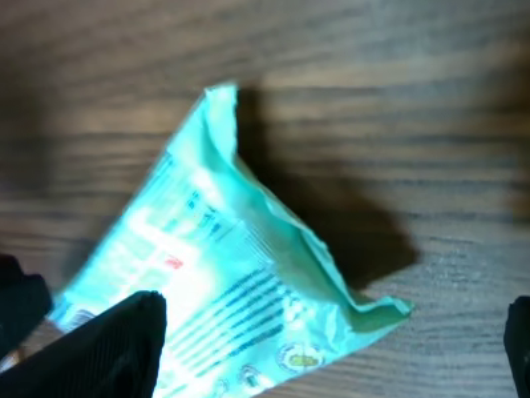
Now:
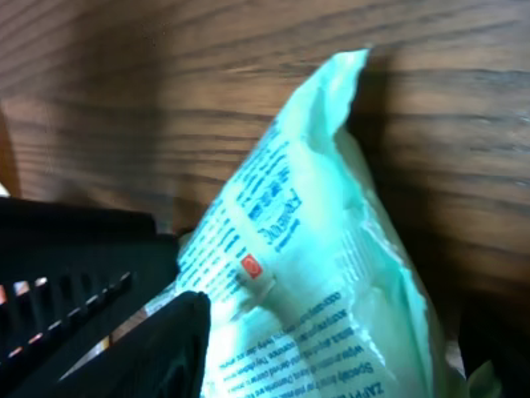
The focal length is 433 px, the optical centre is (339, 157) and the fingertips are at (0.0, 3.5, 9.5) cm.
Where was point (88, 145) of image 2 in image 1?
out of view
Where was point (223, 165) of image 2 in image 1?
[119, 179]
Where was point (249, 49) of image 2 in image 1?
[128, 81]
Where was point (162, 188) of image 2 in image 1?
[60, 207]
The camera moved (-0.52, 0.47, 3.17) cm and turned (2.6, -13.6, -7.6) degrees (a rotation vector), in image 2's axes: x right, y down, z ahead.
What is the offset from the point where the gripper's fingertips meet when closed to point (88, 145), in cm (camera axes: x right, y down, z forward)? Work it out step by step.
In image 1: out of view, so can't triangulate
Estimated depth ≈ 17.4 cm
Right of the camera = (x - centre x) * depth / focal length = (88 - 339) * 17.4 / 433 = -10.1 cm
Down from the camera = (y - centre y) * depth / focal length = (145 - 157) * 17.4 / 433 = -0.5 cm
From the fingertips = (right, down, depth) - fingertips = (-10.1, -0.5, 17.4) - (0.0, 3.5, 9.5) = (-10.1, -4.0, 7.9) cm
Would closing now pinch that exact spot? no
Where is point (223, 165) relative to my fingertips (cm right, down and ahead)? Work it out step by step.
In image 1: (119, 179)
Lens distortion: small, but the shift is too small to rely on once the turn is undone
Estimated depth ≈ 13.1 cm
Right of the camera = (x - centre x) * depth / focal length = (223 - 339) * 13.1 / 433 = -3.5 cm
Down from the camera = (y - centre y) * depth / focal length = (165 - 157) * 13.1 / 433 = 0.2 cm
From the fingertips = (right, down, depth) - fingertips = (-3.5, 0.2, 13.1) - (0.0, 3.5, 9.5) = (-3.5, -3.3, 3.6) cm
Would closing now pinch that exact spot? no
